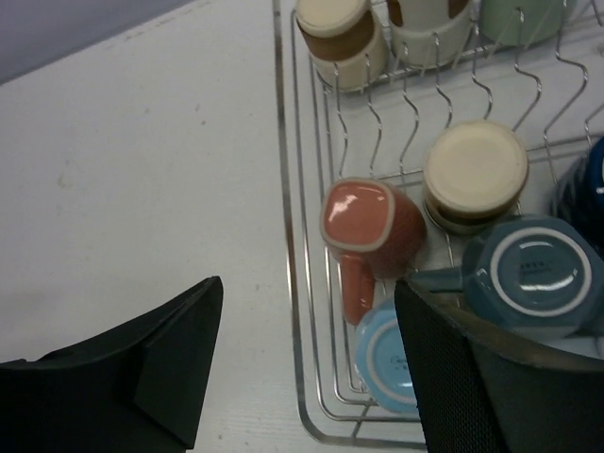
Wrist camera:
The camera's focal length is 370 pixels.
Input: To make the light blue cup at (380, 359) bump the dark blue mug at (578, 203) by a sideways shove, should the shove go leftward or rightward, as the camera sees it?
Output: rightward
Input: Hauling the dark blue mug over to the light blue cup, which side of the dark blue mug is the leading side, right or left?
Output: left
Input: If you crop this photo from the bottom edge upward, is the light blue cup the last of the two to be cut away, compared with the dark blue mug?
Output: no
Input: With a gradient filter shading the upper part of the frame, which of the dark blue mug or the light blue cup receives heavier shading?
Output: the dark blue mug
